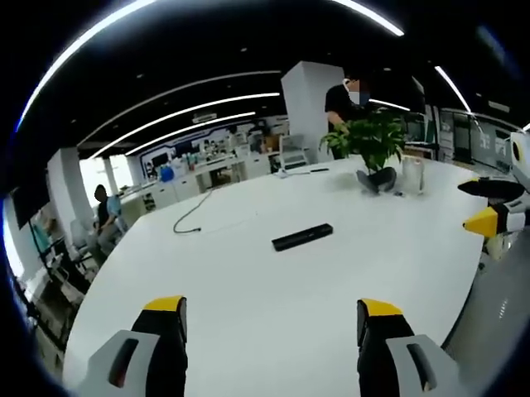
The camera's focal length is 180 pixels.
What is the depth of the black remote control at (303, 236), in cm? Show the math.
Real size ~ 15.0 cm
Edge pixels: (273, 246), (332, 228)
Size in the image = sqrt((332 - 273)**2 + (246 - 228)**2) = 62 px
Distance = focal length * real size / size in the image = 180 * 15.0 / 62 = 43.5 cm
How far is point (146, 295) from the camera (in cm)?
29.7
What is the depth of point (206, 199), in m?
0.91
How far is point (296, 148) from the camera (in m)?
2.83
